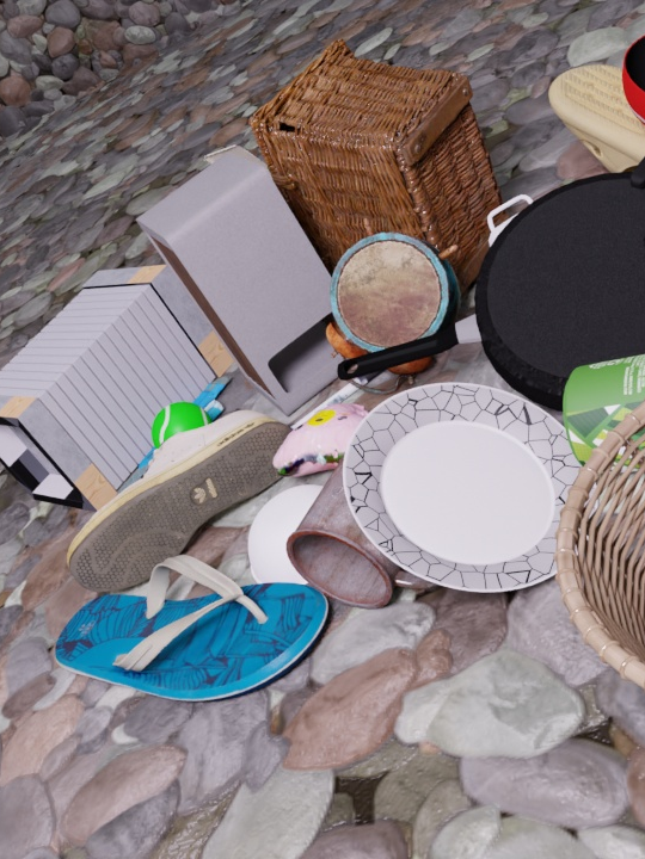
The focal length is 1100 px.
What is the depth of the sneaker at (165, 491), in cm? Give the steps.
Opposite edges: (76, 579), (282, 421)
Real size across the line of sight ≈ 24.7 cm
Size in pixels = √((282 − 76)² + (579 − 421)²) = 260 px
Distance = focal length × real size ÷ size in pixels = 1100 × 24.7 ÷ 260 = 104.5 cm
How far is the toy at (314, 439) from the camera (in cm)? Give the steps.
Opposite edges: (345, 403), (293, 476)
Real size across the line of sight ≈ 8.2 cm
Size in pixels = √((345 − 293)² + (476 − 403)²) = 90 px
Distance = focal length × real size ÷ size in pixels = 1100 × 8.2 ÷ 90 = 100.2 cm
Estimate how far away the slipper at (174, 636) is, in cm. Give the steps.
Opposite edges: (83, 606), (299, 659)
Real size across the line of sight ≈ 18.5 cm
Size in pixels = √((299 − 83)² + (659 − 606)²) = 222 px
Distance = focal length × real size ÷ size in pixels = 1100 × 18.5 ÷ 222 = 91.7 cm
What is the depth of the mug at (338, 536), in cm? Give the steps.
Opposite edges: (335, 469), (429, 588)
Real size across the line of sight ≈ 11.8 cm
Size in pixels = √((429 − 335)² + (588 − 469)²) = 152 px
Distance = focal length × real size ÷ size in pixels = 1100 × 11.8 ÷ 152 = 85.4 cm
